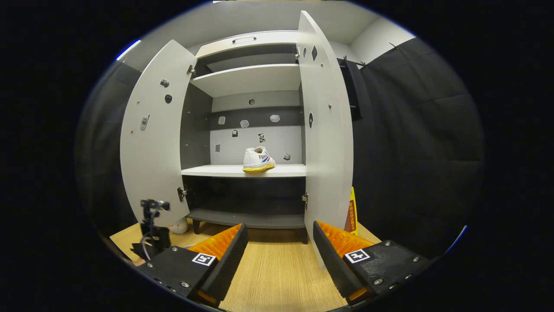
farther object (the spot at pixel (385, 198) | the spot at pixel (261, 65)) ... The spot at pixel (385, 198).
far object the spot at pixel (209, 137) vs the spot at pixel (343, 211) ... The spot at pixel (209, 137).
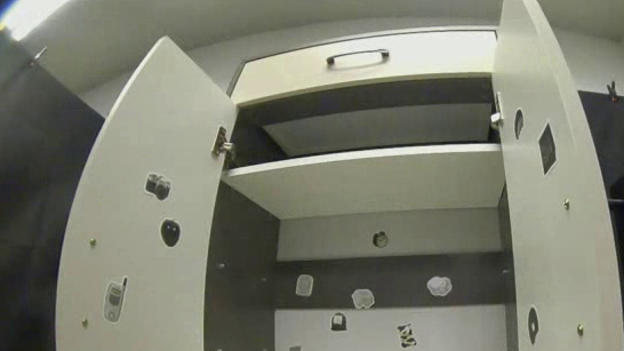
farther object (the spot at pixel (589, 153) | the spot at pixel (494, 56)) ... The spot at pixel (494, 56).
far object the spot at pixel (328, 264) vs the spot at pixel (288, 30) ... The spot at pixel (288, 30).
